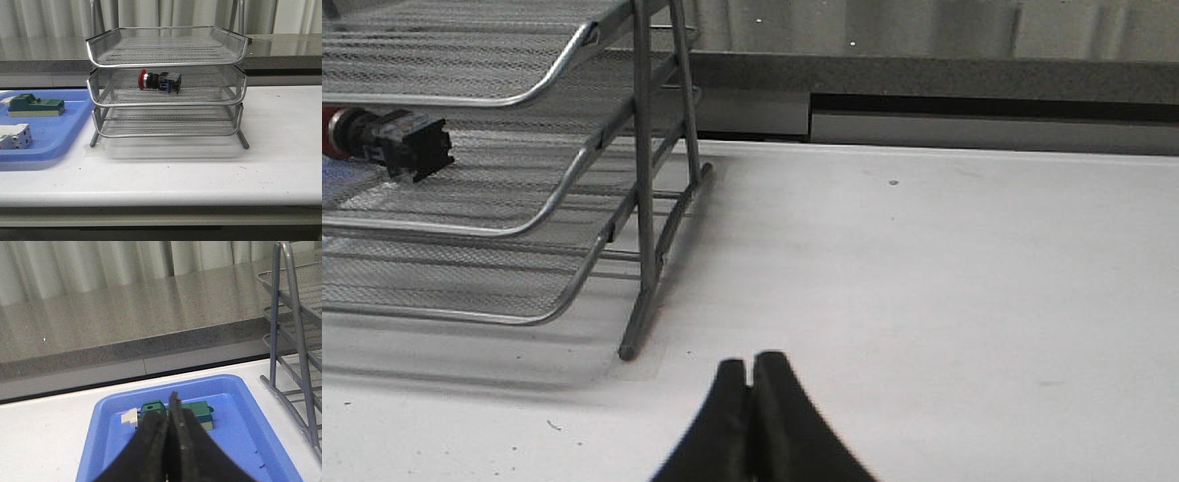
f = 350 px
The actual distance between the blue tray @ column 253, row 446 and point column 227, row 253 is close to 38.1 in.
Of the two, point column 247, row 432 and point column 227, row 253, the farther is point column 227, row 253.
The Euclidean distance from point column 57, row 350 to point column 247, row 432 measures 16.5 in.
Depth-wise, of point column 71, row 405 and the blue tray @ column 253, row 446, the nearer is the blue tray @ column 253, row 446.
